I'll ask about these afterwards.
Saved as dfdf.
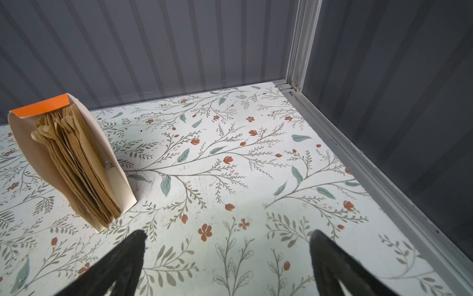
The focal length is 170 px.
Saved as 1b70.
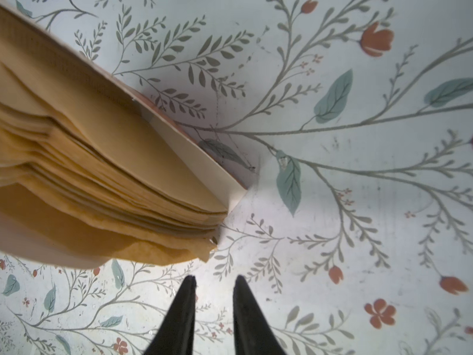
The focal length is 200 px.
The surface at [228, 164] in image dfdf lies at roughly 258 mm from the camera.
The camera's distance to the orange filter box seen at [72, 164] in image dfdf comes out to 180 mm.
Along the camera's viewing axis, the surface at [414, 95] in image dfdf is 217 mm out.
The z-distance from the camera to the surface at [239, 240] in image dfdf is 184 mm.
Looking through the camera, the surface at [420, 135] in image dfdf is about 217 mm away.
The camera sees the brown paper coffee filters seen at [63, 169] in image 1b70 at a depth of 65 mm.
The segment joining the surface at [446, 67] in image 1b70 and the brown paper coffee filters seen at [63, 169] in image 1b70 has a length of 186 mm.
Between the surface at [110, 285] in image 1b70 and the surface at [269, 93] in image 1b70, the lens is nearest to the surface at [269, 93] in image 1b70.
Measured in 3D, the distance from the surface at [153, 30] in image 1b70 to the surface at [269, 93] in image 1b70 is 99 mm.
